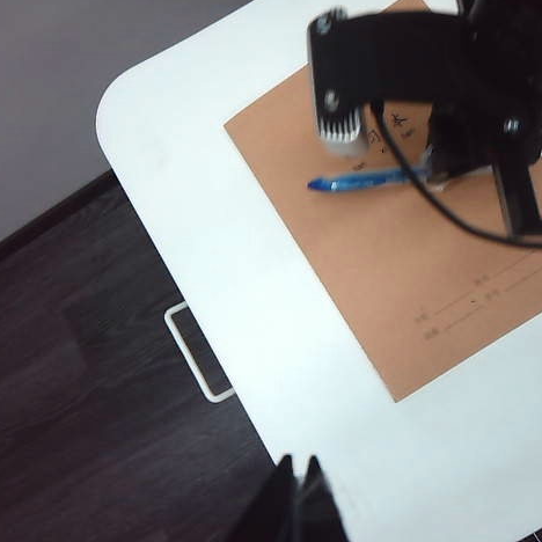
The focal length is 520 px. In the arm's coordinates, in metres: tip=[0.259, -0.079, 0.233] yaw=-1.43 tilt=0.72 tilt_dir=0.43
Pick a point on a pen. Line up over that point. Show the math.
Pen: at (348, 182)
Spot straight below the gripper: (433, 391)
Offset right in the picture ≈ -0.058 m
Offset up in the picture ≈ 0.147 m
Picture right, in the arm's axes = (cos(yaw), sin(yaw)) = (cos(-1.43), sin(-1.43)) = (0.140, -0.990)
Picture up, in the arm's axes = (-sin(yaw), cos(yaw)) = (0.990, 0.140)
Move = offset right × picture right + offset up × picture up = -0.058 × (0.140, -0.990) + 0.147 × (0.990, 0.140) = (0.137, 0.078) m
Target = tip + move = (0.259, -0.079) + (0.137, 0.078) = (0.396, -0.001) m
Distance to move = √(0.137² + 0.078²) = 0.158 m
Lined up to begin with (within 0.02 m)? 0.158 ≥ 0.02, so no
